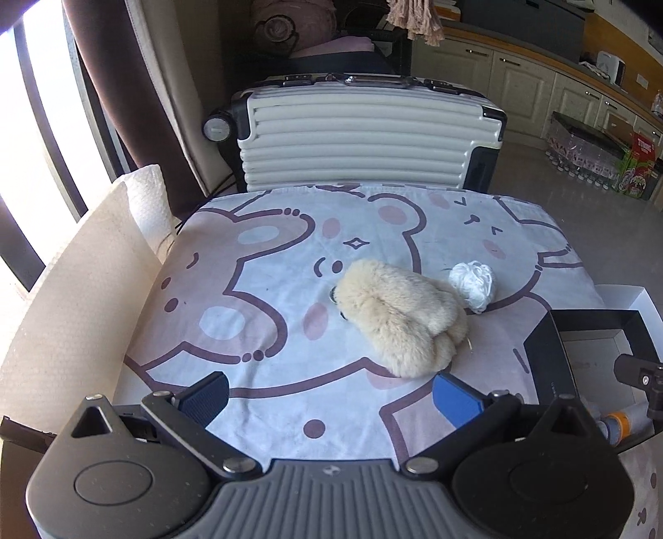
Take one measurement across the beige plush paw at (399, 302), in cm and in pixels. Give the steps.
Actual span ≈ 13.9 cm
Opposite edges: (363, 258), (449, 363)
Span in pixels = √((449 - 363)² + (363 - 258)²) = 136 px
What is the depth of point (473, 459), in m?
0.062
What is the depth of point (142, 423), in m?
0.083
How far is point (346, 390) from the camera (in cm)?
31.8
